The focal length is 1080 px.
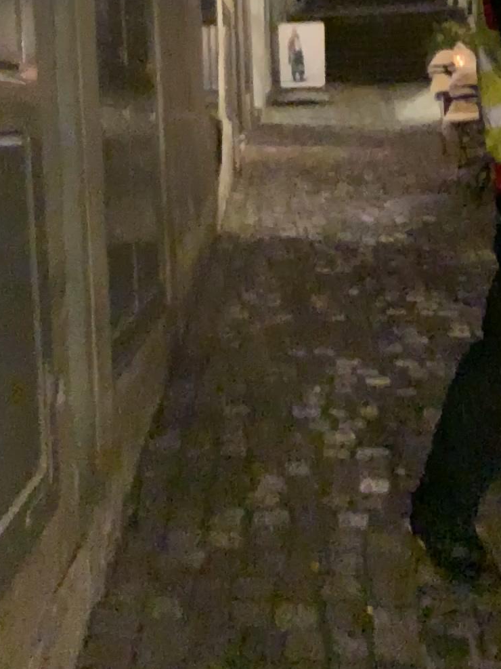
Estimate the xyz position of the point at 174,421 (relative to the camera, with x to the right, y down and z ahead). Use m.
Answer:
(-0.23, 0.26, 3.37)

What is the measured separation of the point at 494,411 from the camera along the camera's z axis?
98.2 inches

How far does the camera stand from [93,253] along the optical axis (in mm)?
2397

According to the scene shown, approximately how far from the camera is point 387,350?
13.2 ft

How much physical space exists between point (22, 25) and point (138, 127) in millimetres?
1954

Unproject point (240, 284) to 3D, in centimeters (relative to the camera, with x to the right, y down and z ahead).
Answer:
(-4, -22, 476)

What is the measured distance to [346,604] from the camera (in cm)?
236

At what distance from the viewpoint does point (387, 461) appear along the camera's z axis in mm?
3077

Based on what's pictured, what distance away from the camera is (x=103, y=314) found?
2.55 meters

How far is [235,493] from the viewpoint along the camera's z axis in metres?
2.89

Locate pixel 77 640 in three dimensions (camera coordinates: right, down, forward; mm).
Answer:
(-328, 578, 2143)

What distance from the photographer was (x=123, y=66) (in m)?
3.60

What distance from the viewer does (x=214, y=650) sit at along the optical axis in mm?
2194
